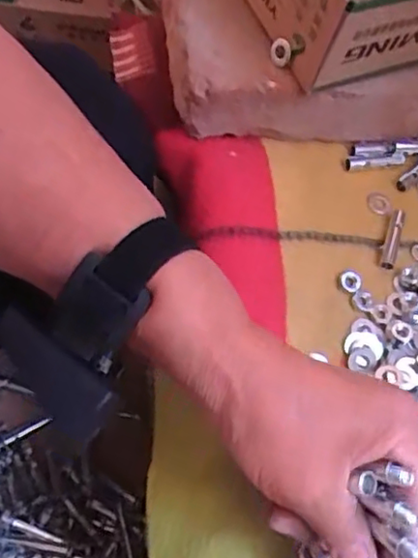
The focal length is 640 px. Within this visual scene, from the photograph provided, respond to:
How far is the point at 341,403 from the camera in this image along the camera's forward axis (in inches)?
10.38

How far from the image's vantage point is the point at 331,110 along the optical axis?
1.364 ft

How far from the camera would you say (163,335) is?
0.908 feet

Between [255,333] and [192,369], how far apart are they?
32 millimetres

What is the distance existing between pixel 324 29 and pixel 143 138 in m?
0.142

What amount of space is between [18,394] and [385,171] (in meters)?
0.368

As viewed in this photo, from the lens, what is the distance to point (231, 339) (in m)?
0.274

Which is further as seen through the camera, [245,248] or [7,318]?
[245,248]

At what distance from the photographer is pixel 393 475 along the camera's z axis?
0.871 ft

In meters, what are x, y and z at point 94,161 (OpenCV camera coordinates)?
(-0.053, -0.054, 0.295)

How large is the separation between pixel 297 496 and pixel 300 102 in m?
0.247

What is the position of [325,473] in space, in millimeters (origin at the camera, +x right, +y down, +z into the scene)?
(47, 77, 256)

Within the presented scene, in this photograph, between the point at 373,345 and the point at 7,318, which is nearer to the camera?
the point at 7,318

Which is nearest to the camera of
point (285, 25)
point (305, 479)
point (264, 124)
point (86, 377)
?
point (305, 479)

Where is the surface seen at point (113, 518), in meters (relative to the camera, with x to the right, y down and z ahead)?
(-0.075, 0.191, 0.524)

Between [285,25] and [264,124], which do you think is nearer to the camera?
[285,25]

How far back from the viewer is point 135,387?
0.569 m

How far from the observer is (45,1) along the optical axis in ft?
2.137

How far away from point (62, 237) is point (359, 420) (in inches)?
5.87

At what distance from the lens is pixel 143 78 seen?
46.1 cm

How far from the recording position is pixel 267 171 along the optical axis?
41.8 cm

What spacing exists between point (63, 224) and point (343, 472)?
0.157 metres

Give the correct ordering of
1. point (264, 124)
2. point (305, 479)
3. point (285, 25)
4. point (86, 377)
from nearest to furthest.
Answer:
point (305, 479) < point (86, 377) < point (285, 25) < point (264, 124)
